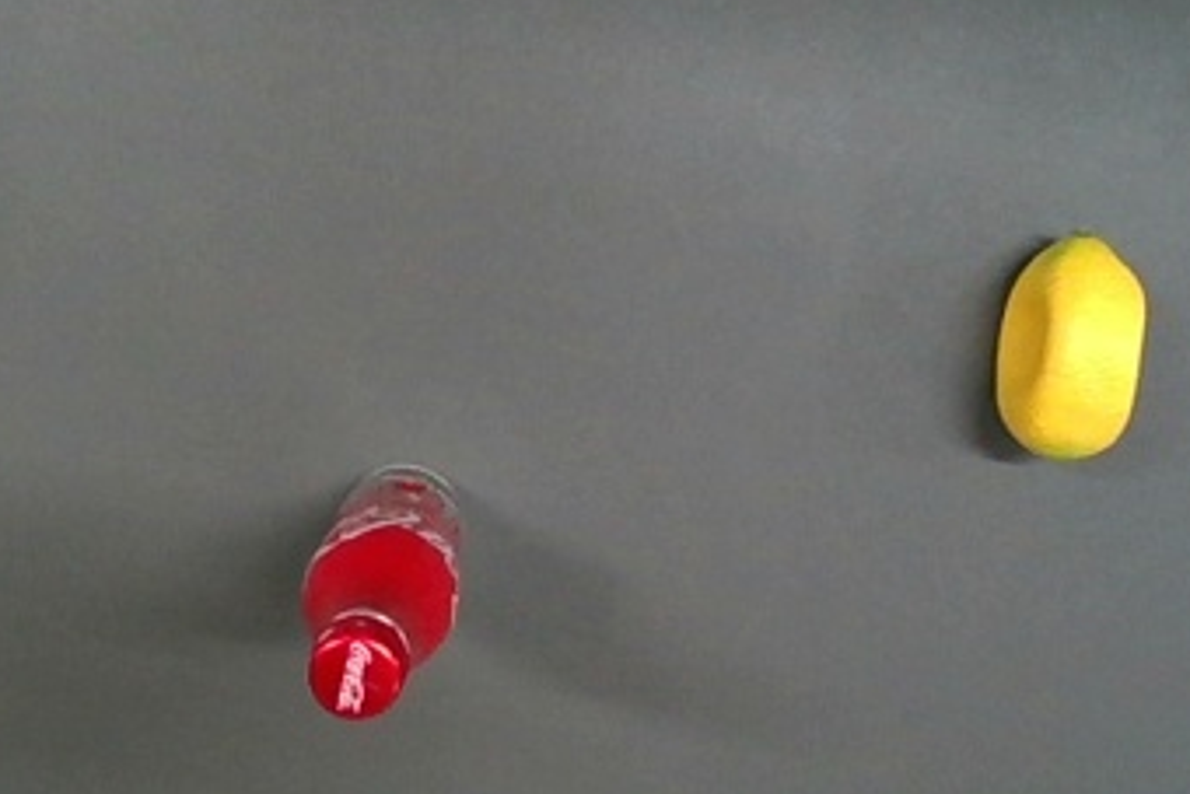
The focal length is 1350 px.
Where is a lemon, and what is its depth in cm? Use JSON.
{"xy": [1069, 355], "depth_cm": 50.2}
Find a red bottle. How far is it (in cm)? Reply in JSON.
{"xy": [383, 568], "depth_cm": 43.4}
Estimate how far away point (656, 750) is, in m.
0.583
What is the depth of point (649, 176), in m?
0.541
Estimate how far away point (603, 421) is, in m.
0.558
